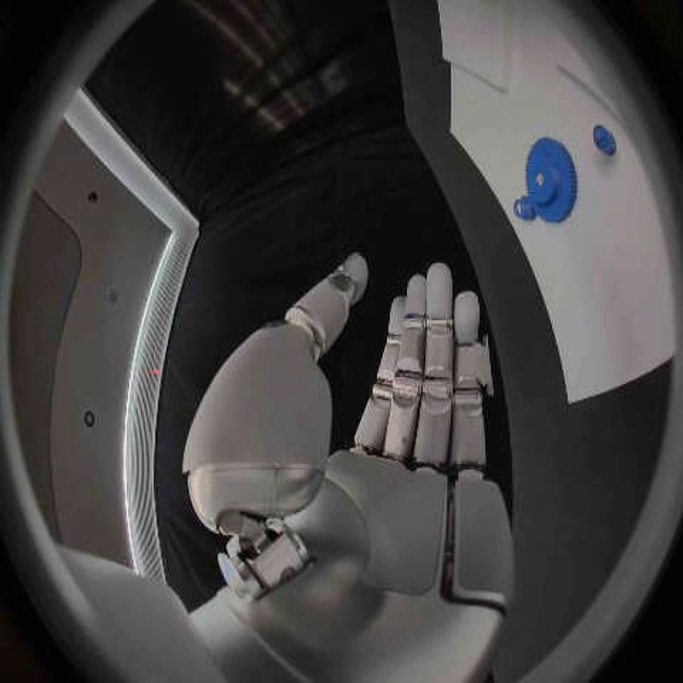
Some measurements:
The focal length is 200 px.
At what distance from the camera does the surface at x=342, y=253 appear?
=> 73.1 cm
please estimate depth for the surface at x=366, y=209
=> 75.9 cm
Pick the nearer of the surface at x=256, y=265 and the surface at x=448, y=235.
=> the surface at x=448, y=235
